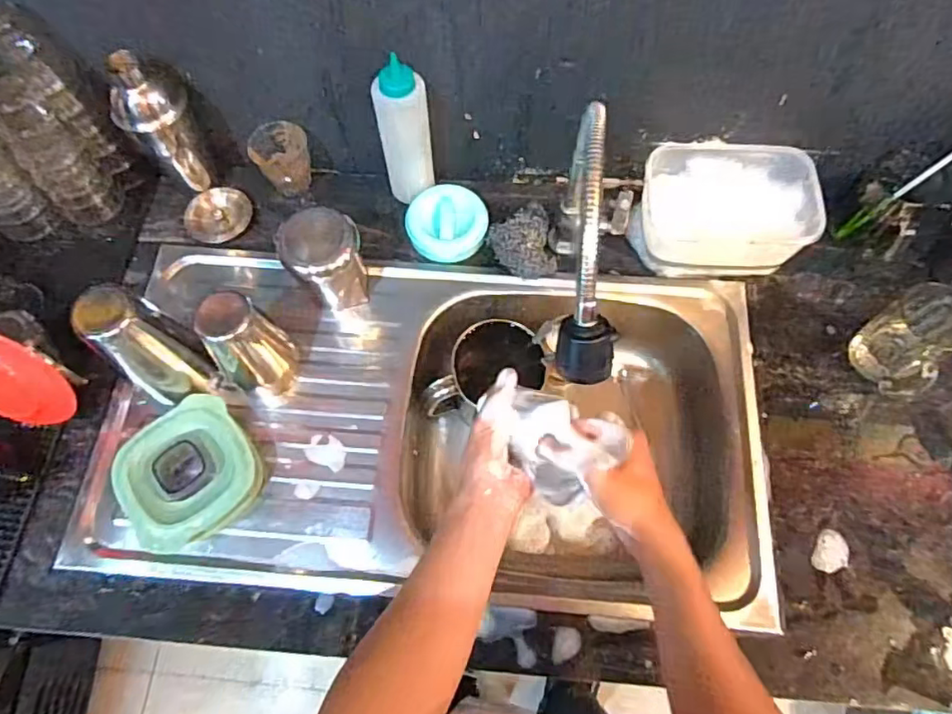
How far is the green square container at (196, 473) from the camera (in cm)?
64.2
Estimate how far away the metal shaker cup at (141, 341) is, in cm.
61.9
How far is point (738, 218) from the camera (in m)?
0.704
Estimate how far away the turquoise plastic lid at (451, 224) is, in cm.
77.4
